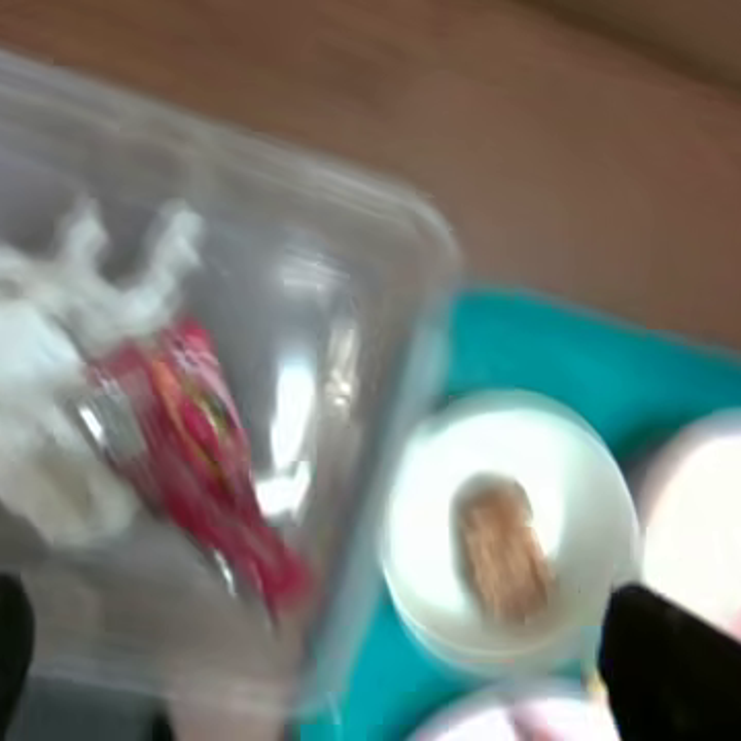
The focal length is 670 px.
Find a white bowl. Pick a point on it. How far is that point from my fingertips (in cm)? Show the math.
Where the fingertips would meet: pixel (312, 609), depth: about 9.5 cm
White bowl: pixel (507, 433), depth: about 30.5 cm
Ahead = object depth - fingertip depth = 30.5 - 9.5 = 21.0 cm
Right of the fingertips: about 8.7 cm
Down from the fingertips: about -0.6 cm
Straight-line distance = sqrt(ahead^2 + right^2 + down^2) = sqrt(21.0^2 + 8.7^2 + (-0.6)^2) = 22.7 cm
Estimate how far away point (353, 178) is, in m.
0.328
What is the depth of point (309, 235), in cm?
32.1
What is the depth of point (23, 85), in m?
0.305
